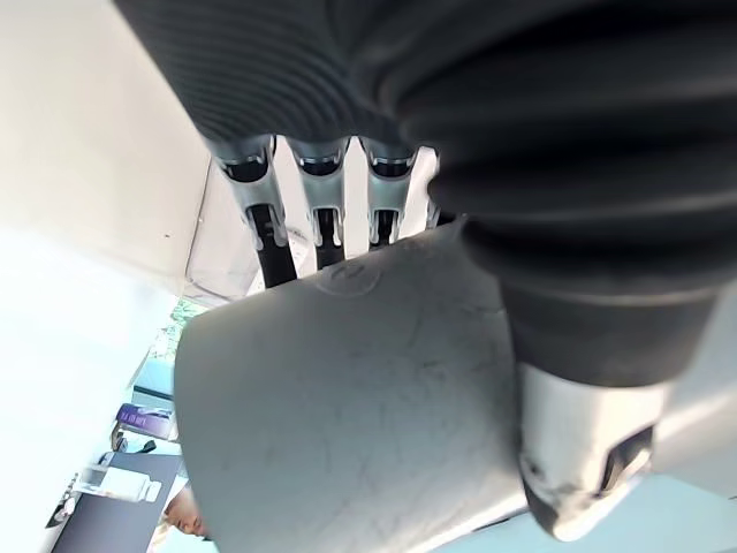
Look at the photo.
Query: What's the camera's distance to the surface at column 432, row 341 in centimetres?
Result: Approx. 9 cm.
Query: nearer the camera? the surface at column 324, row 81 or the surface at column 210, row 336
Result: The surface at column 324, row 81.
Query: What's the range from the camera to the surface at column 217, row 128 in centimetres?
Result: Approx. 9 cm.
Query: So how far is the surface at column 352, row 342 from the surface at column 324, row 81 in centimetres?
Result: Approx. 6 cm.
Query: How far from the surface at column 210, row 336 is the surface at column 278, row 349 in centimetres?
Result: Approx. 2 cm.
Query: Judge whether the surface at column 352, row 342 lies more than 20 cm away from the camera.
Result: No.
